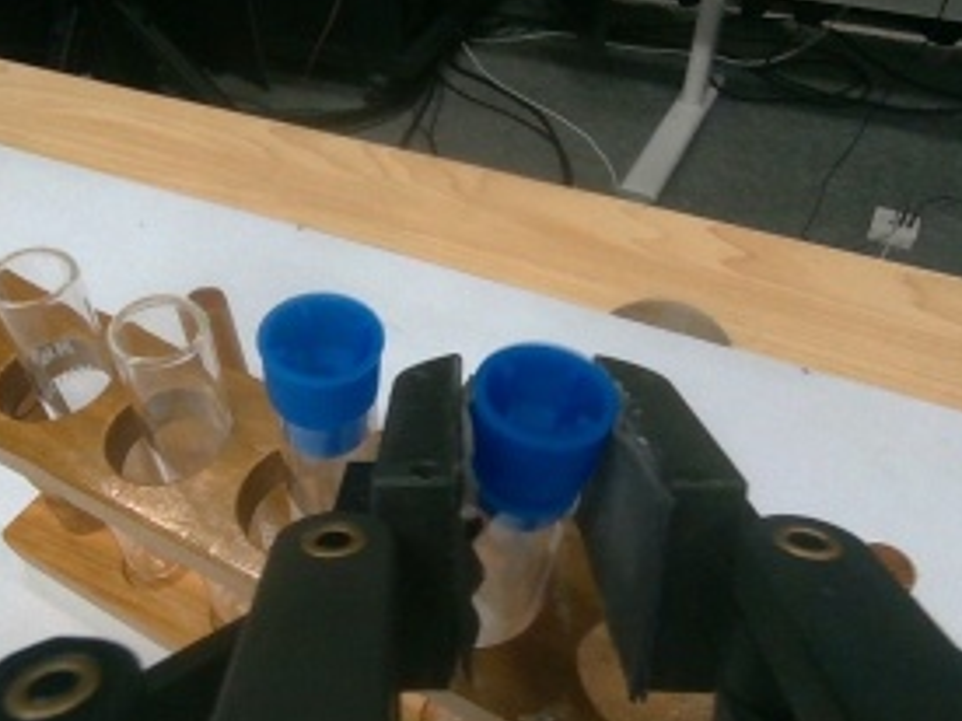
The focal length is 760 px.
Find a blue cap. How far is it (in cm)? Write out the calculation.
Position in the image: (547, 400)
Opposite edges: (513, 515), (558, 349)
Apparent span = √((558 − 513)² + (515 − 349)²) = 172 px
Actual span ≈ 1.8 cm
Distance from the camera = focal length × actual span ÷ apparent span = 760 × 1.8 ÷ 172 = 8.0 cm
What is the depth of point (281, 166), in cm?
38.5
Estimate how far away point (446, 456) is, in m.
0.08
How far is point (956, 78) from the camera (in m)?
1.62
